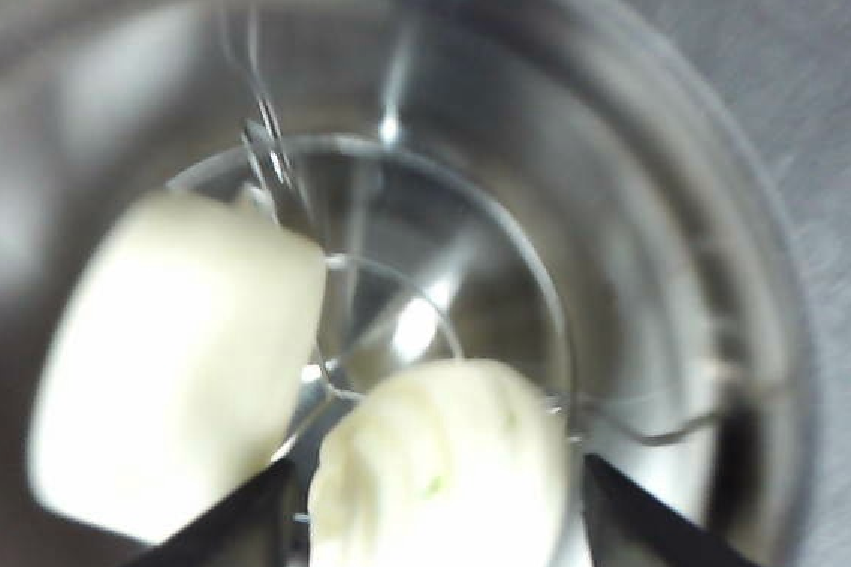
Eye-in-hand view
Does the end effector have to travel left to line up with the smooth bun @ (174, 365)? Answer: yep
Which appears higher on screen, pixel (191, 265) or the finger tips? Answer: pixel (191, 265)
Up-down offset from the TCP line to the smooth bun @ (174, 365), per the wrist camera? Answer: up: 0.026 m
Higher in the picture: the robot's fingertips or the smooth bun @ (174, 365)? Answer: the smooth bun @ (174, 365)
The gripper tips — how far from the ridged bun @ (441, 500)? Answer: 0.007 m
